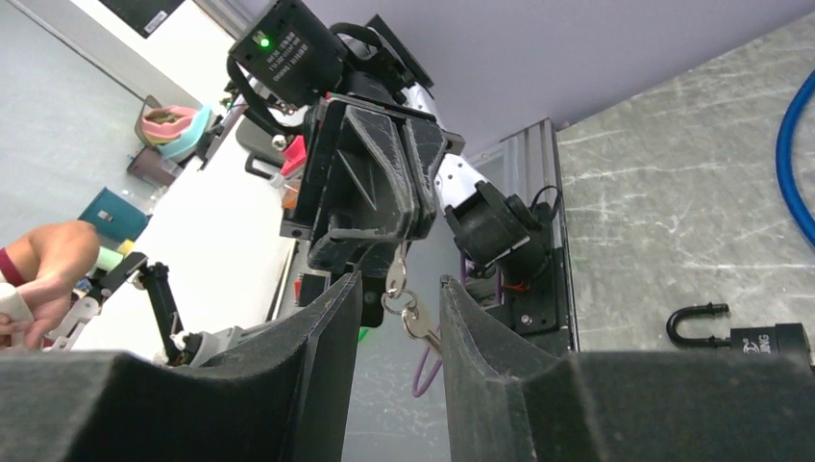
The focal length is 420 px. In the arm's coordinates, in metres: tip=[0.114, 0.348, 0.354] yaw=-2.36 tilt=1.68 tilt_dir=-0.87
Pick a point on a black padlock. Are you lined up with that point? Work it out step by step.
Black padlock: pixel (768, 339)
Where the gripper would land if lowered straight down: below the picture
Error right in the picture ≈ 0.119 m
Error up in the picture ≈ 0.089 m
Picture right, in the arm's axes = (cos(yaw), sin(yaw)) = (cos(-2.36), sin(-2.36)) = (-0.710, -0.704)
Picture up, in the arm's axes = (-sin(yaw), cos(yaw)) = (0.704, -0.710)
Move = error right * picture right + error up * picture up = 0.119 * (-0.710, -0.704) + 0.089 * (0.704, -0.710) = (-0.022, -0.147) m
Target = tip + move = (0.114, 0.348) + (-0.022, -0.147) = (0.092, 0.201) m
Length of the move = sqrt((-0.022)^2 + (-0.147)^2) = 0.149 m
Lined up (within 0.02 m)? 0.149 >= 0.02, so no
